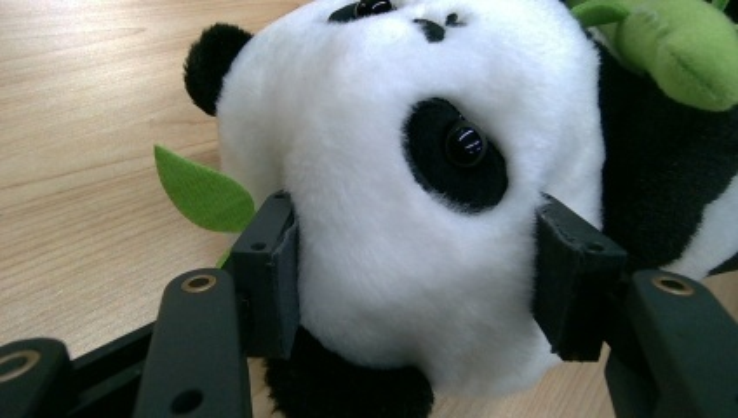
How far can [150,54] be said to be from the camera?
18.1cm

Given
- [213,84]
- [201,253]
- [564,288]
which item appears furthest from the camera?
[201,253]

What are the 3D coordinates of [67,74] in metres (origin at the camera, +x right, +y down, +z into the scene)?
(-0.129, -0.058, 0.160)

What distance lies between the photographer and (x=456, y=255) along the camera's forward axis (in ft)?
0.262

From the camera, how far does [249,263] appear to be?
6.9 centimetres

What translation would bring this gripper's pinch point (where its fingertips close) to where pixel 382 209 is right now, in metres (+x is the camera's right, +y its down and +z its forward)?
(-0.007, -0.007, -0.034)

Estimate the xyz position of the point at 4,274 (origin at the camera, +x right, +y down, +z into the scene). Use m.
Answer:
(-0.113, 0.020, 0.117)

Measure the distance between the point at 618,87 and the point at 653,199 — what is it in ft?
0.095

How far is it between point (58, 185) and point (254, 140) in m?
0.091

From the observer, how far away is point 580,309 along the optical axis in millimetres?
68

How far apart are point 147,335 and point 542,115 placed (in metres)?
0.089

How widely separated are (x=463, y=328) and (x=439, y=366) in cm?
1.1

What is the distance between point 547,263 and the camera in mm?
78

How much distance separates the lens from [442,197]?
81 mm

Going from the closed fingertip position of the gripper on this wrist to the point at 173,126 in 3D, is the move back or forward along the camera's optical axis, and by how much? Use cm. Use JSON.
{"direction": "forward", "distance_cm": 5.1}

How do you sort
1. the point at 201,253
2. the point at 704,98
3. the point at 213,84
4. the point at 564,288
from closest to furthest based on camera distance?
the point at 564,288 → the point at 704,98 → the point at 213,84 → the point at 201,253

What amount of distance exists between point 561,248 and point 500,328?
0.079 ft

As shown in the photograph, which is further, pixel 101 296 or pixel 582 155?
pixel 101 296

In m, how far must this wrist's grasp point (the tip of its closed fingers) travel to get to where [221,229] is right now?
0.056

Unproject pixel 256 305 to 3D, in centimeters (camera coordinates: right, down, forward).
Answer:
(-2.1, 1.8, 7.1)

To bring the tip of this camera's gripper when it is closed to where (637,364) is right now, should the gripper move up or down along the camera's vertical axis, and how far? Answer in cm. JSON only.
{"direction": "down", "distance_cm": 1.7}

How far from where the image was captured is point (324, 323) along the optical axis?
0.085 m

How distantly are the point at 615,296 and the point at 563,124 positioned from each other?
0.039m

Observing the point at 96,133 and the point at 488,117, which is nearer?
the point at 488,117

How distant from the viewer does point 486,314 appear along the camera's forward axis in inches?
3.27

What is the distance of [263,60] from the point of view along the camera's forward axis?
0.098 m
